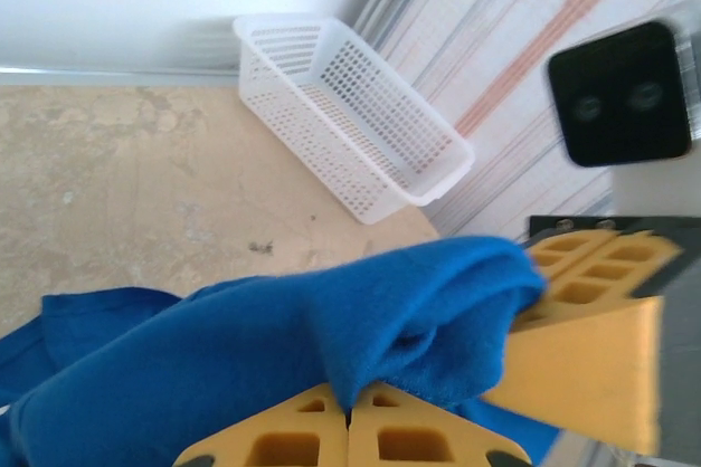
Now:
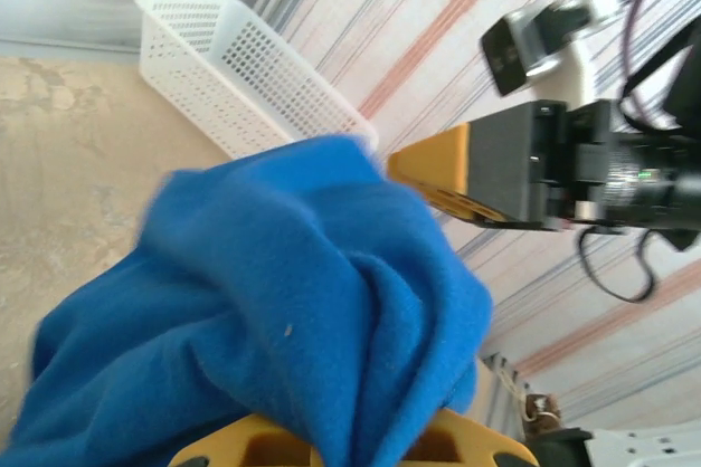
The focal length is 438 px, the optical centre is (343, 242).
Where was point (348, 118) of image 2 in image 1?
[443, 136]
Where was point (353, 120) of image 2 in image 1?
[449, 138]
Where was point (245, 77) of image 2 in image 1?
[341, 95]
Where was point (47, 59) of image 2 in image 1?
[159, 87]
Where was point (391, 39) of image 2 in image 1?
[494, 52]
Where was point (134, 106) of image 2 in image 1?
[230, 127]
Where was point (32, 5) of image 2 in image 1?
[155, 39]
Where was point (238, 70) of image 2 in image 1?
[335, 88]
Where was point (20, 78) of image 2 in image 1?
[134, 105]
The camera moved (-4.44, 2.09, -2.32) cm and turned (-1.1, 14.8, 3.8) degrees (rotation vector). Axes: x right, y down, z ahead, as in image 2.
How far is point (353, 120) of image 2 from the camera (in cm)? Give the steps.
In image 1: (449, 138)
Lens distortion: small
Corrected for the turn = (449, 138) rotated by (1.1, -14.8, -3.8) degrees = (327, 129)
Disparity in x = 327 - 353 = -26 px
Pixels from centre = 327 - 343 = -16 px
Depth = (focal length · move right - pixels from centre · move ahead) / disparity = (438 · (-4.44) - (-16) · (-2.32)) / (-26) = (-1944.72 - 37.12) / (-26) = -1981.84 / (-26) = 76.2 cm
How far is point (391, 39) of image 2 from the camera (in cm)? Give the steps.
In image 1: (494, 52)
Lens distortion: small
Corrected for the turn = (494, 52) rotated by (1.1, -14.8, -3.8) degrees = (364, 46)
Disparity in x = 364 - 391 = -27 px
Pixels from centre = 364 - 343 = 21 px
Depth = (focal length · move right - pixels from centre · move ahead) / disparity = (438 · (-4.44) - 21 · (-2.32)) / (-27) = (-1944.72 - (-48.72)) / (-27) = -1896 / (-27) = 70.2 cm
